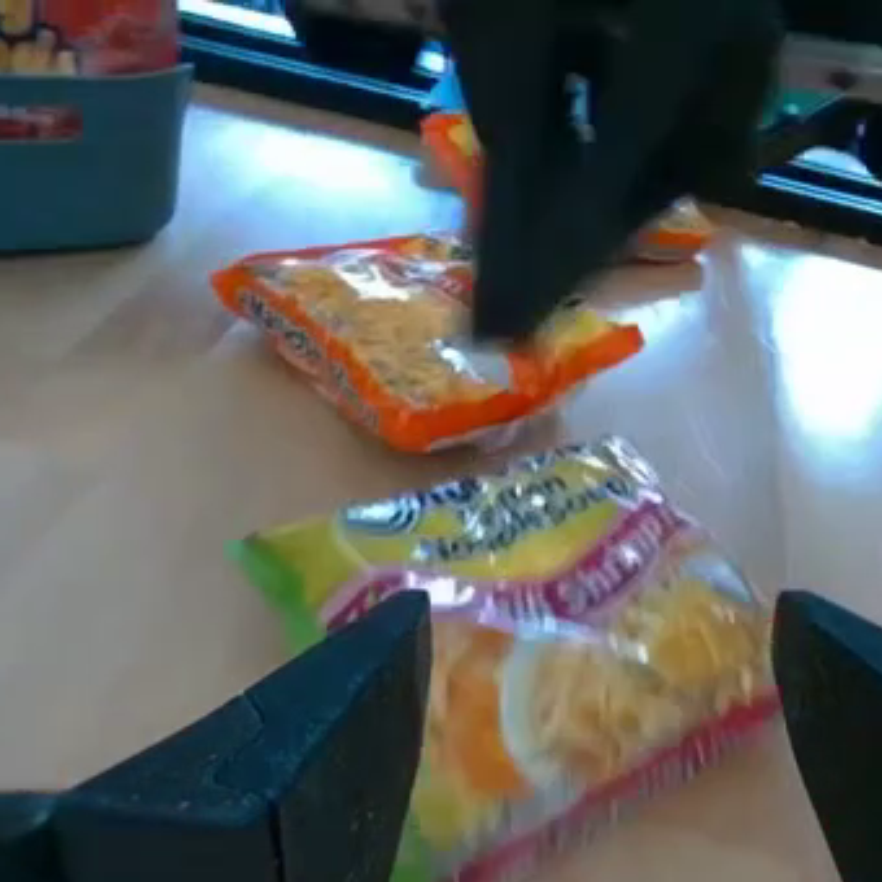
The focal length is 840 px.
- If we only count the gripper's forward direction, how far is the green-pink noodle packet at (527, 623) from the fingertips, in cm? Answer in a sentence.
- The gripper's remaining advance to be level with the green-pink noodle packet at (527, 623) is 9 cm.
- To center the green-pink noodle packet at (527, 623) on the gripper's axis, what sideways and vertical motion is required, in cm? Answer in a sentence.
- The in-plane displacement from the gripper axis to the green-pink noodle packet at (527, 623) amounts to 1 cm to the left and 5 cm down.
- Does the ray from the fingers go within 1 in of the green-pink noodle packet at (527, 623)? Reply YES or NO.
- NO.
